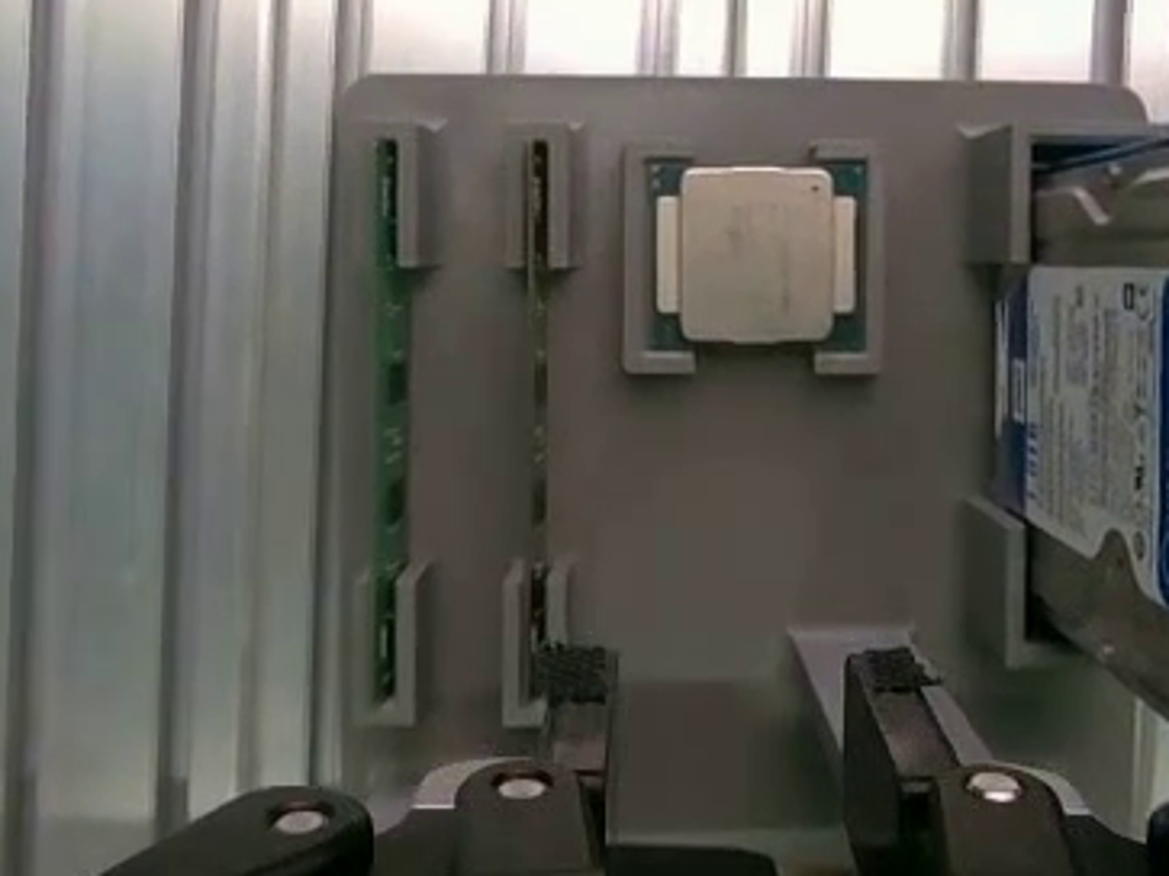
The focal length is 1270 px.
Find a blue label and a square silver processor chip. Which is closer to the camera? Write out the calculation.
Blue label: pixel (1115, 436), depth ≈ 24.5 cm
Square silver processor chip: pixel (755, 262), depth ≈ 31.3 cm
Depths: 24.5 < 31.3
Closer: blue label
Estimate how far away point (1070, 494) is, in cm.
26.9
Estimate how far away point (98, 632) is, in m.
0.331
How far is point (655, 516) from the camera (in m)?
0.326
